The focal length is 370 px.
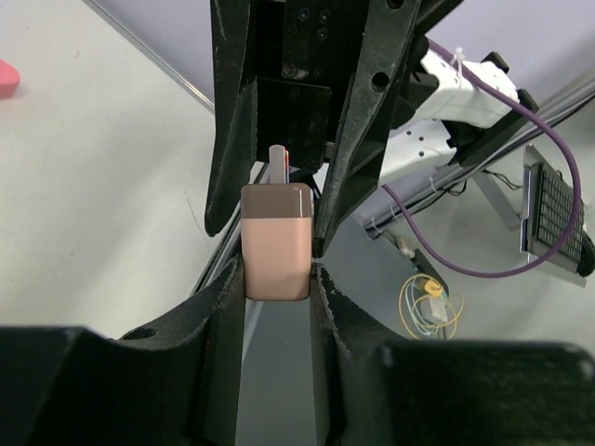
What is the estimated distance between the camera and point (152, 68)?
2.133 feet

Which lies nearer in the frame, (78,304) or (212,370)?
(212,370)

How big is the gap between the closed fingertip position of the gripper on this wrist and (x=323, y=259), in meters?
0.548

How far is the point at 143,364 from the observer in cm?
4.5

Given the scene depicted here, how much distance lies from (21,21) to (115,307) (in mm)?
437

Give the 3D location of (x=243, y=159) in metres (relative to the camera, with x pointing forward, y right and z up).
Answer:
(0.182, -0.027, 0.033)

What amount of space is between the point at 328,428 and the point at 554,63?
78.2 centimetres

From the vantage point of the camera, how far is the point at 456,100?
14.59 inches

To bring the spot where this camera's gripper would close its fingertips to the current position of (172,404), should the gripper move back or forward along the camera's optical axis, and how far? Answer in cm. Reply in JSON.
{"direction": "back", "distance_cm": 9.1}

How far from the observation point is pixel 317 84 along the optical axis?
0.616ft

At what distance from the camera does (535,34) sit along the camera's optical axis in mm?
606

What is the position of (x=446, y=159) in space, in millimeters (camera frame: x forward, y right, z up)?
(493, 205, 90)

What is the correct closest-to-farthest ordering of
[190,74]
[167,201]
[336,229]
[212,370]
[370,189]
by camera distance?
[212,370] < [336,229] < [370,189] < [167,201] < [190,74]

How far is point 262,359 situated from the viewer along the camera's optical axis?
1.593ft

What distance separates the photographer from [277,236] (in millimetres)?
136

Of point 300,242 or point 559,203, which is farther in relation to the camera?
point 559,203

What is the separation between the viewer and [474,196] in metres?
0.909

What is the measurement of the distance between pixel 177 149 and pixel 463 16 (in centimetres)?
52.7

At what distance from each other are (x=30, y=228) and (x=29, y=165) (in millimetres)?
82

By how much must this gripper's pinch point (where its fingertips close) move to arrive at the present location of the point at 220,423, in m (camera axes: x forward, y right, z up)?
(-0.063, -0.012, -0.030)

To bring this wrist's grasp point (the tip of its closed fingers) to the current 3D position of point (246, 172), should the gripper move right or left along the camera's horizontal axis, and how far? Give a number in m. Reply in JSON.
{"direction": "left", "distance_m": 0.020}

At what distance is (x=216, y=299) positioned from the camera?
9.9 cm

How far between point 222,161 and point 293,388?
421mm

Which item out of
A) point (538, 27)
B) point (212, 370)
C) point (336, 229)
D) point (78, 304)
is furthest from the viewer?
point (538, 27)

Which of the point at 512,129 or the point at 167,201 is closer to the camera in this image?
the point at 512,129

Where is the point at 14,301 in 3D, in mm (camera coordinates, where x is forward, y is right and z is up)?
(338, -265, -72)

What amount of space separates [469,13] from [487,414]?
0.735m
